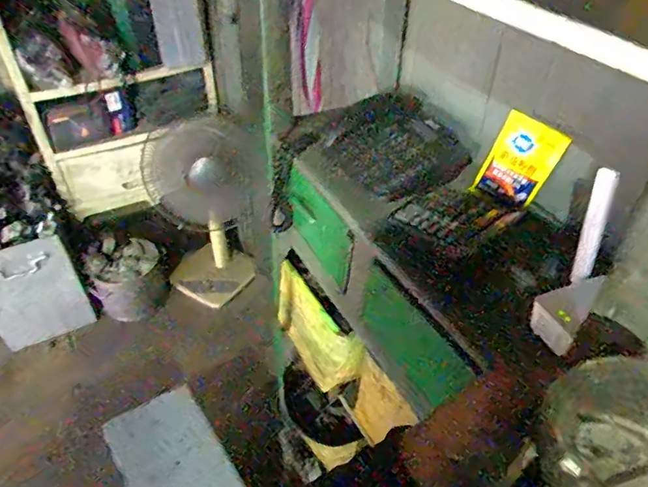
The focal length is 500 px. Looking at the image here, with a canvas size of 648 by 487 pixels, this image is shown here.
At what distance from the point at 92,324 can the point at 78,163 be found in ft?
2.104

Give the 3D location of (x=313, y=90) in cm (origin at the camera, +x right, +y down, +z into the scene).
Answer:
(-1.8, -26.7, 87.7)

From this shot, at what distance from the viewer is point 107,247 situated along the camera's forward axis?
6.401ft

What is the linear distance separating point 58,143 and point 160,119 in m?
0.357

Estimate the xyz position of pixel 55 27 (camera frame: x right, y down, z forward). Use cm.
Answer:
(-72.3, -58.1, 135.3)

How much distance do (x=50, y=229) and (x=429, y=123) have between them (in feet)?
4.827

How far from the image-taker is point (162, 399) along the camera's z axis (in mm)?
1243

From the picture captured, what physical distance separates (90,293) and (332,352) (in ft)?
4.580

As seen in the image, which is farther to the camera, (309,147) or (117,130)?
(117,130)

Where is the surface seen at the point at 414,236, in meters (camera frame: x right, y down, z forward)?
(0.117, -0.009, 0.650)

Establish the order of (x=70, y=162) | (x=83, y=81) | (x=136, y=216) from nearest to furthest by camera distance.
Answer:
(x=83, y=81), (x=70, y=162), (x=136, y=216)

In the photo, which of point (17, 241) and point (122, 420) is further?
point (17, 241)

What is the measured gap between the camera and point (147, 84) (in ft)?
5.651

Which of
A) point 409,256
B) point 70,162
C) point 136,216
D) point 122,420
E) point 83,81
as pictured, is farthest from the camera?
point 136,216

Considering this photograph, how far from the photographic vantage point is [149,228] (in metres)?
2.025

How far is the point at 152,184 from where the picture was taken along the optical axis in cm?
198.3

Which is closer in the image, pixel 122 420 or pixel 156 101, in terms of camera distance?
pixel 122 420

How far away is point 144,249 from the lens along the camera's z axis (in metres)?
2.025

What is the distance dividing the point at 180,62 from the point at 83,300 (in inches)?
39.60

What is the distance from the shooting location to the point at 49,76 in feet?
5.134

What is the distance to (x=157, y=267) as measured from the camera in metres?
2.060

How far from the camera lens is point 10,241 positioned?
5.480 feet

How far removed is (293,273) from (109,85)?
3.578 feet
